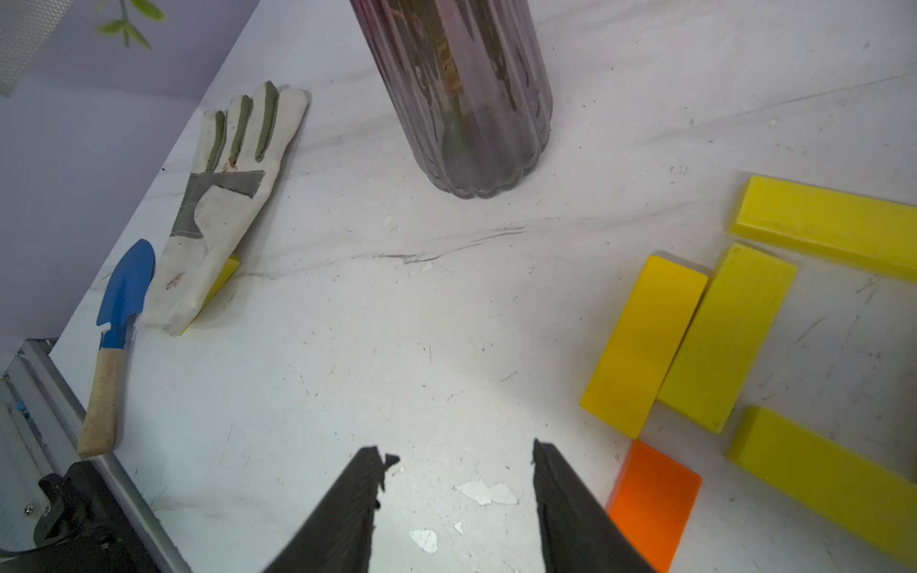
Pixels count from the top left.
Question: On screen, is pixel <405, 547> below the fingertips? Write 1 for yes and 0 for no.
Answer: 1

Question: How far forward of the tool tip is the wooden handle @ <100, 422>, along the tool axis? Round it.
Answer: ~14 cm

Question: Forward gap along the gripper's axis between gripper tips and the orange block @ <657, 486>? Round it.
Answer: ~4 cm

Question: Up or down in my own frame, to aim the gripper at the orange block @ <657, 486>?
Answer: Down

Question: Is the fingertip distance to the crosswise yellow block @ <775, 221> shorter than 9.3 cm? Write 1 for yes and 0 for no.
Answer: 0

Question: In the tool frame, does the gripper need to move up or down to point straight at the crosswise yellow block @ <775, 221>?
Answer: Up

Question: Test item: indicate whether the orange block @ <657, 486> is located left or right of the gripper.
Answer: Right

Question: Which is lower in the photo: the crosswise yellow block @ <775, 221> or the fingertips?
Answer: The fingertips

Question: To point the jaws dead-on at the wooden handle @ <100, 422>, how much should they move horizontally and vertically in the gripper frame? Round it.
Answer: Left: 33 cm, then down: 15 cm

